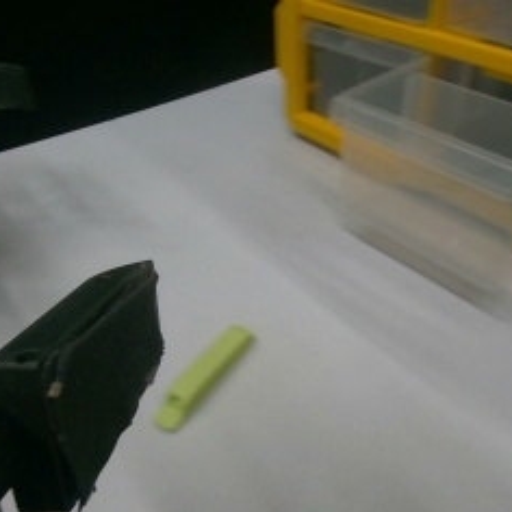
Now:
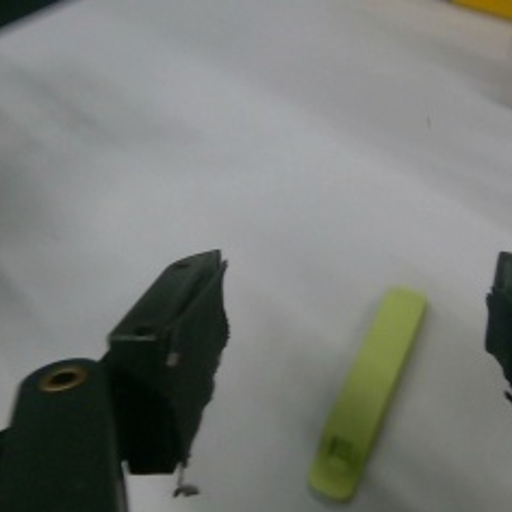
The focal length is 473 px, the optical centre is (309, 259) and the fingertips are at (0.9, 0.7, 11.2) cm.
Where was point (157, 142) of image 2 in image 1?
[125, 226]
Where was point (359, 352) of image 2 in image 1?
[200, 353]
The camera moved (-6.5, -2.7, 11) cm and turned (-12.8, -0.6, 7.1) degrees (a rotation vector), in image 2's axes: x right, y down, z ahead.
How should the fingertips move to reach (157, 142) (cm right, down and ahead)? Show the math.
Same point in image 1: (125, 226)
Lens distortion: small
Without the rotation = (125, 226) rotated by (12.8, 0.6, -7.1) degrees = (115, 141)
Disparity in x = 115 - 157 = -42 px
Pixels from centre = 115 - 309 = -194 px
Depth = (focal length · move right - pixels from centre · move ahead) / disparity = (473 · (-6.5) - (-194) · 11) / (-42) = (-3074.5 - (-2134)) / (-42) = -940.5 / (-42) = 22.4 cm
Right of the camera = (x - centre x) · depth / focal length = (157 - 309) · 22.4 / 473 = -7.2 cm
Down from the camera = (y - centre y) · depth / focal length = (142 - 259) · 22.4 / 473 = -5.5 cm
From the fingertips = (right, down, depth) - fingertips = (-7.2, -5.5, 22.4) - (0.9, 0.7, 11.2) = (-8.1, -6.2, 11.2) cm
Would closing now pinch that exact spot? no
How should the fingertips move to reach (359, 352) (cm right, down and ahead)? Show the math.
Same point in image 1: (200, 353)
Lens distortion: small
Without the rotation = (200, 353) rotated by (12.8, 0.6, -7.1) degrees = (213, 258)
Disparity in x = 213 - 359 = -146 px
Pixels from centre = 213 - 309 = -96 px
Depth = (focal length · move right - pixels from centre · move ahead) / disparity = (473 · (-6.5) - (-96) · 11) / (-146) = (-3074.5 - (-1056)) / (-146) = -2018.5 / (-146) = 13.8 cm
Right of the camera = (x - centre x) · depth / focal length = (359 - 309) · 13.8 / 473 = 1.5 cm
Down from the camera = (y - centre y) · depth / focal length = (352 - 259) · 13.8 / 473 = 2.7 cm
From the fingertips = (right, down, depth) - fingertips = (1.5, 2.7, 13.8) - (0.9, 0.7, 11.2) = (0.6, 2.0, 2.6) cm
Would closing now pinch that exact spot? no
